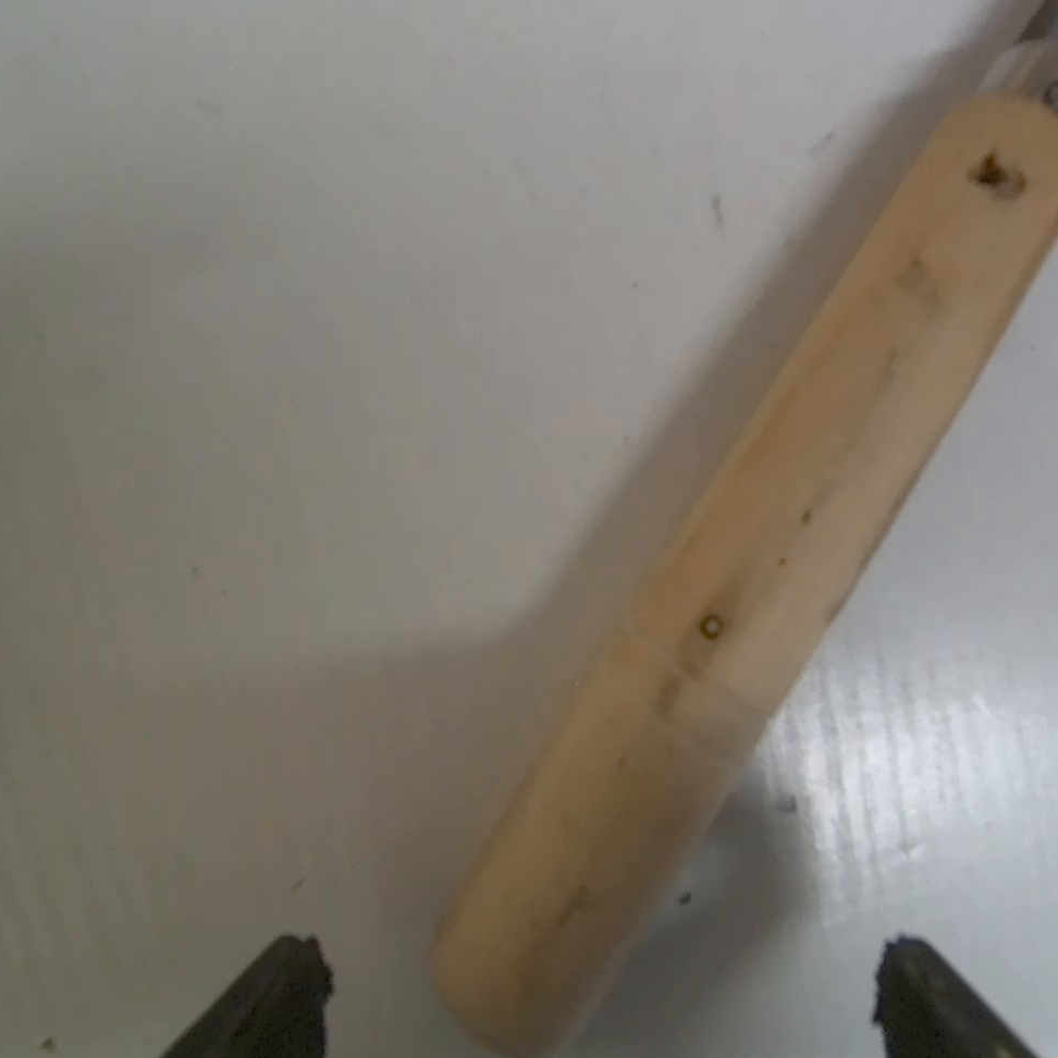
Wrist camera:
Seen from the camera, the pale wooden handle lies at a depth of 9.2 centimetres.
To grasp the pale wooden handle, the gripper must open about 2.1 centimetres.
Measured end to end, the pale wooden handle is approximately 12.9 centimetres.
